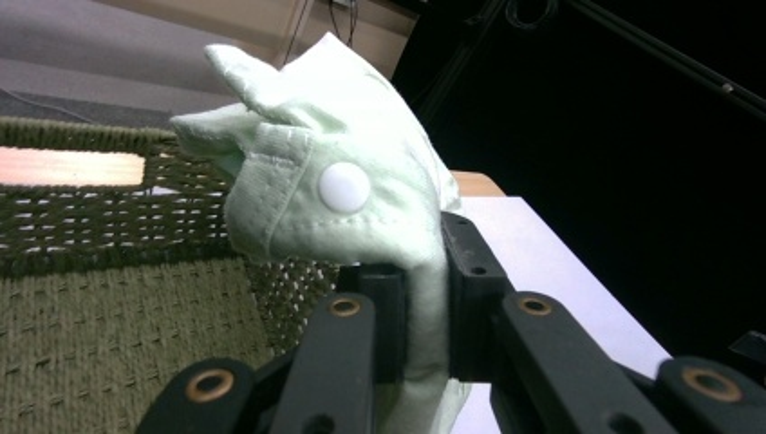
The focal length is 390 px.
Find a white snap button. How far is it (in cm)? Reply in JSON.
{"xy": [344, 181], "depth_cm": 8.2}
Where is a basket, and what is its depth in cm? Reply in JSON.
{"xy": [134, 299], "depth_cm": 28.8}
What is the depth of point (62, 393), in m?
0.230
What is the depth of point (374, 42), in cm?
181.4
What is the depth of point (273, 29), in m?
1.598
